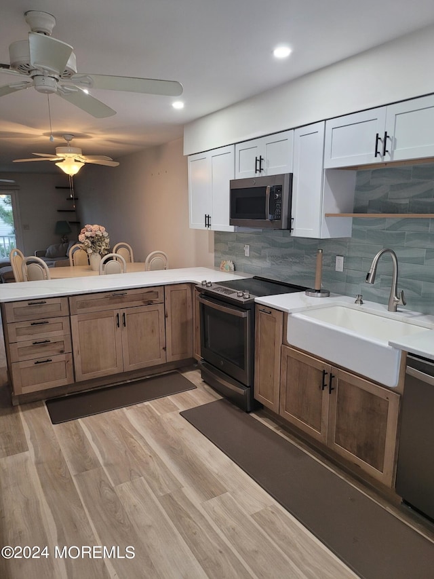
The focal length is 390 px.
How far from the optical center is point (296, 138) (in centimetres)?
280

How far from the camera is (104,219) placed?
815cm

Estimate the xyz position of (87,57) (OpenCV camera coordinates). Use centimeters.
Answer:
(-80, -144, 242)

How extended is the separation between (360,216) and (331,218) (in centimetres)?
31

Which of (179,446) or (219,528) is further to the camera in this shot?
(179,446)

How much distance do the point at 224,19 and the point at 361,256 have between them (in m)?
1.69

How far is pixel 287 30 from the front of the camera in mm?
2037

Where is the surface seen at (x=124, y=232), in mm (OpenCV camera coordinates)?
(-1724, -1061, 7258)

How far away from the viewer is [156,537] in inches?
73.7

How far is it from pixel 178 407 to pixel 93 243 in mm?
2800

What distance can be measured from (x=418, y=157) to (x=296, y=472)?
6.25ft

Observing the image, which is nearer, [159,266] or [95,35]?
[95,35]

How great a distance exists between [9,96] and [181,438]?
297cm

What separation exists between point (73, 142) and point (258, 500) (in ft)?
16.4

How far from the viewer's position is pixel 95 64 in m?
2.55

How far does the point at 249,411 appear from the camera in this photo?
3.00 meters

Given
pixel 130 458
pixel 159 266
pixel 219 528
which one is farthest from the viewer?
pixel 159 266

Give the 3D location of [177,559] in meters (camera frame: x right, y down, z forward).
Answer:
(-0.18, 1.21, 1.75)

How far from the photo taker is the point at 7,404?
124 inches

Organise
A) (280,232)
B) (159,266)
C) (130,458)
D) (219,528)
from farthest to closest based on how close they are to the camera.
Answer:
(159,266) > (280,232) > (130,458) > (219,528)

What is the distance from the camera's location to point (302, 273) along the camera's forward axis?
327cm

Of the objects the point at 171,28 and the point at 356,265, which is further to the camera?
the point at 356,265

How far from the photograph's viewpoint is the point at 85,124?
4.23m
